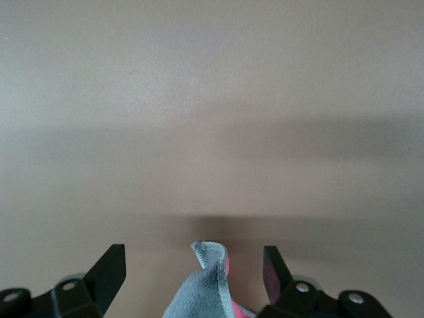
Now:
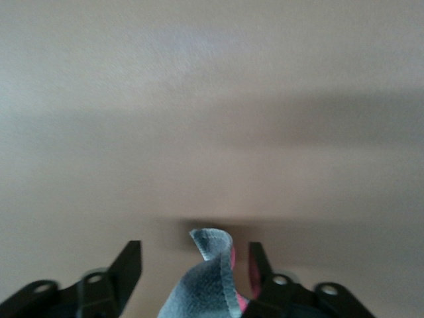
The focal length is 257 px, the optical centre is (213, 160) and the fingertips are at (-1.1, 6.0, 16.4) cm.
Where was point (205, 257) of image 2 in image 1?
[203, 267]
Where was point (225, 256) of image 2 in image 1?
[221, 263]
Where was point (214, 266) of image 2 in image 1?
[212, 273]
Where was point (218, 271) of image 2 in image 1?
[216, 276]
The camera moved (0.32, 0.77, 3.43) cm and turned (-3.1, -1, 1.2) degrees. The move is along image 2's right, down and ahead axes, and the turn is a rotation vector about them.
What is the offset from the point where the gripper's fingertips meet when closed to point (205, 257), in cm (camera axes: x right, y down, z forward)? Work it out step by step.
In image 1: (203, 267)
Lens distortion: small
Without the rotation = (203, 267) rotated by (3.1, 1, -1.2) degrees = (210, 251)
Shift in y = 251 - 257 = -6 px, too small to triangulate
Depth ≈ 18.3 cm
Right of the camera = (x - centre x) · depth / focal length = (205 - 213) · 18.3 / 257 = -0.6 cm
Down from the camera = (y - centre y) · depth / focal length = (257 - 160) · 18.3 / 257 = 6.9 cm
Offset = (right, down, depth) - fingertips = (-0.6, 6.9, 18.3) - (-1.1, 6.0, 16.4) = (0.5, 0.9, 1.9) cm
If I closed now, would that point be between the fingertips? no
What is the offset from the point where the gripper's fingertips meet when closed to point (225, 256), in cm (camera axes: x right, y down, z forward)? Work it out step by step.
In image 1: (221, 263)
Lens distortion: small
Without the rotation = (221, 263) rotated by (3.1, 1, -1.2) degrees = (227, 247)
Shift in y = 247 - 256 = -9 px, too small to triangulate
Depth ≈ 15.5 cm
Right of the camera = (x - centre x) · depth / focal length = (225 - 213) · 15.5 / 257 = 0.7 cm
Down from the camera = (y - centre y) · depth / focal length = (256 - 160) · 15.5 / 257 = 5.8 cm
Offset = (right, down, depth) - fingertips = (0.7, 5.8, 15.5) - (-1.1, 6.0, 16.4) = (1.8, -0.2, -0.9) cm
If I closed now, would that point be between the fingertips? yes
